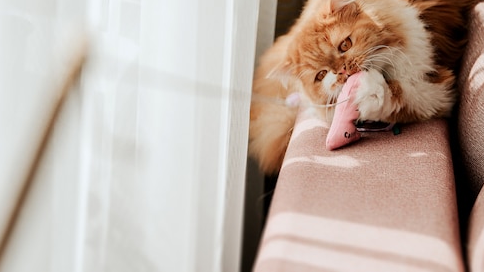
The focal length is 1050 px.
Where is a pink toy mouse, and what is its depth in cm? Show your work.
Position in the image: (345, 116)
Edges: (337, 148), (355, 73)
Apparent size = sqrt((355 - 337)**2 + (148 - 73)**2) = 77 px
True size ~ 8.0 cm
Distance from the camera = focal length * true size / apparent size = 1050 * 8.0 / 77 = 109.1 cm
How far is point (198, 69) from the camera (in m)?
1.035
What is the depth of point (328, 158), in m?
1.053
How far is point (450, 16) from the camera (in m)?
1.228
